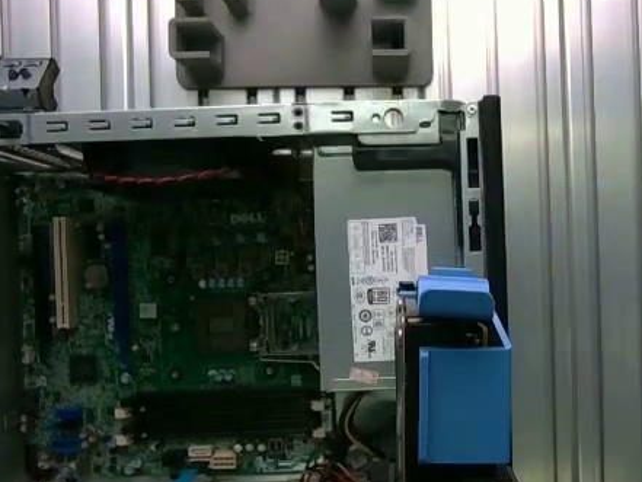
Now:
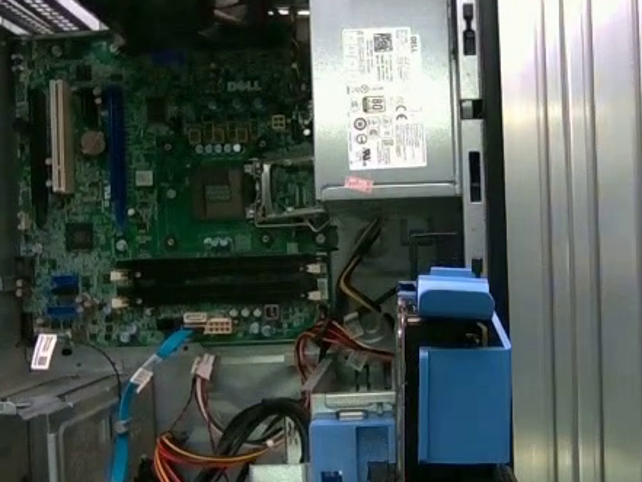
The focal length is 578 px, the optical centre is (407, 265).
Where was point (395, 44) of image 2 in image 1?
[400, 234]
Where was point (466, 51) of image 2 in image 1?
[472, 246]
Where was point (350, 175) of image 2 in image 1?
[355, 367]
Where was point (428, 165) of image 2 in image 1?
hidden
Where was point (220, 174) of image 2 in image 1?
[224, 306]
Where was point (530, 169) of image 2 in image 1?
[533, 294]
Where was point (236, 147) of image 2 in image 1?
[240, 281]
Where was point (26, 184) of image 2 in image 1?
[30, 316]
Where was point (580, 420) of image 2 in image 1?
out of view
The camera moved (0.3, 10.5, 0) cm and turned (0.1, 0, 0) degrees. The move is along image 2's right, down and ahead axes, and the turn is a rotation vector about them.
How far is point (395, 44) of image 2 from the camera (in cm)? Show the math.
In image 1: (400, 234)
Lens distortion: small
With the camera's turn undone = (400, 234) rotated by (-0.1, 0, 0) degrees = (400, 235)
Shift in y = 235 − 44 = 191 px
Pixels from centre = 235 − 265 = -30 px
Depth = (focal length × move down − pixels from centre × move ahead) / shift = (578 × 10.5 − (-30) × 0) / 191 = (6069 − 0) / 191 = 6069 / 191 = 31.8 cm
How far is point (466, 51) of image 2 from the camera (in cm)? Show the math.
In image 1: (472, 246)
Lens distortion: small
With the camera's turn undone = (472, 246) rotated by (-0.1, 0, 0) degrees = (472, 247)
Shift in y = 247 − 51 = 196 px
Pixels from centre = 247 − 265 = -18 px
Depth = (focal length × move down − pixels from centre × move ahead) / shift = (578 × 10.5 − (-18) × 0) / 196 = (6069 − 0) / 196 = 6069 / 196 = 31.0 cm
